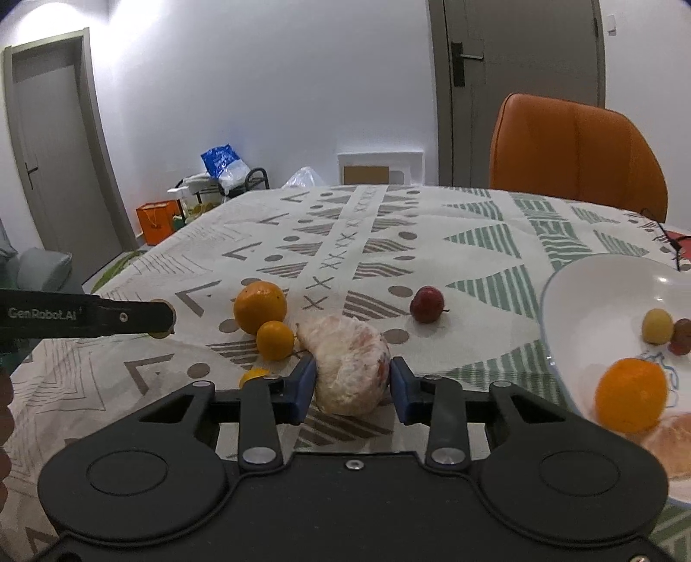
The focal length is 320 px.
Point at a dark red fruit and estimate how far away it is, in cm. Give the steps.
Location: (426, 304)
Endpoints: (414, 318), (441, 292)
Span in the image = sqrt((441 - 414)**2 + (318 - 292)**2) = 37 px
True span ~ 2.5 cm
Distance from the camera = focal length * true span / span in the image = 320 * 2.5 / 37 = 21.6 cm
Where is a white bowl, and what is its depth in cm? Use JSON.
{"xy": [575, 294], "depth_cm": 18.2}
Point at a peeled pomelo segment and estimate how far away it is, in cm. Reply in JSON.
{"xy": [350, 372], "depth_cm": 13.2}
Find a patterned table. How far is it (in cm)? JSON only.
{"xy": [432, 225], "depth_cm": 33.8}
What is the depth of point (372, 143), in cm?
159.2
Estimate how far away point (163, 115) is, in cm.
176.9
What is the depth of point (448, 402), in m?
0.08
